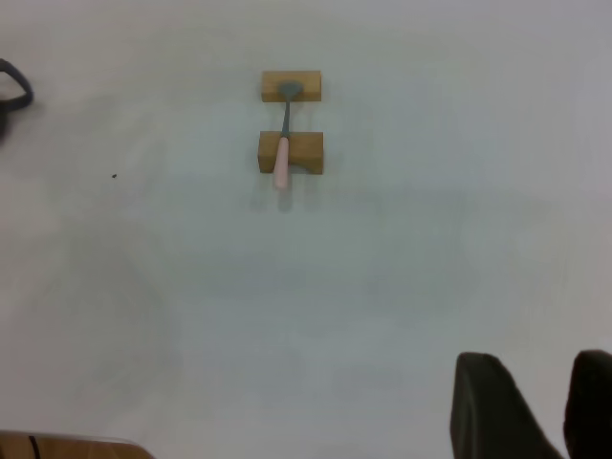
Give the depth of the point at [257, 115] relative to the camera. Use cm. 59.2 cm
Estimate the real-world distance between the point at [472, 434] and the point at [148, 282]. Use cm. 44.8 cm
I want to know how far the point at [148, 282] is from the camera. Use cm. 50.8 cm
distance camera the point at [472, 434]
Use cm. 9.0 cm
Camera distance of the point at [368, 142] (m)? 0.573 m
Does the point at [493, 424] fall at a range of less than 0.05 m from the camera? nope
